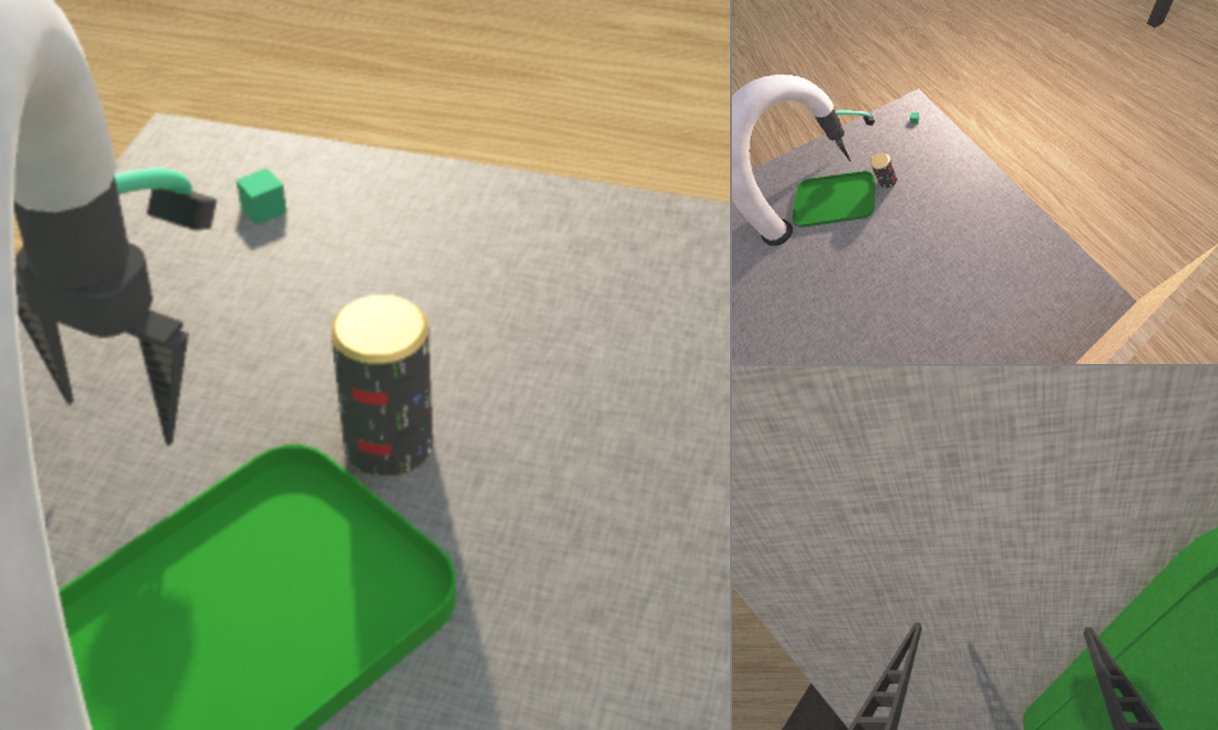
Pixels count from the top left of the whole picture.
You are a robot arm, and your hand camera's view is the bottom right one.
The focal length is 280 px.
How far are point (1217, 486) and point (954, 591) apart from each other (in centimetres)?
15.4

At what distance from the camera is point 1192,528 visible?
0.461 ft

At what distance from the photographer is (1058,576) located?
0.167 meters

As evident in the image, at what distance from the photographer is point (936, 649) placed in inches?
8.58

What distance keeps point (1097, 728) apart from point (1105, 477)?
9.80 inches

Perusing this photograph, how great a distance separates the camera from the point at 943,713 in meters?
0.273

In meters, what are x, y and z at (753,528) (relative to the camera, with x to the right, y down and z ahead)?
(-0.129, -0.011, 0.171)

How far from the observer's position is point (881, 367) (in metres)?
0.118

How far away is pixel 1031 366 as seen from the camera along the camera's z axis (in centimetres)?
11.1

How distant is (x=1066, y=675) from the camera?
0.213 m

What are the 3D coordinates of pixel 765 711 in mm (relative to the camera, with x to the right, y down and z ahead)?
(-1325, 1051, 1839)

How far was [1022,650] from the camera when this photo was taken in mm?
209

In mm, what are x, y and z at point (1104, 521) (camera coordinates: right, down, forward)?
(70, -14, 144)

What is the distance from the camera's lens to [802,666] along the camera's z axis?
24.9 centimetres
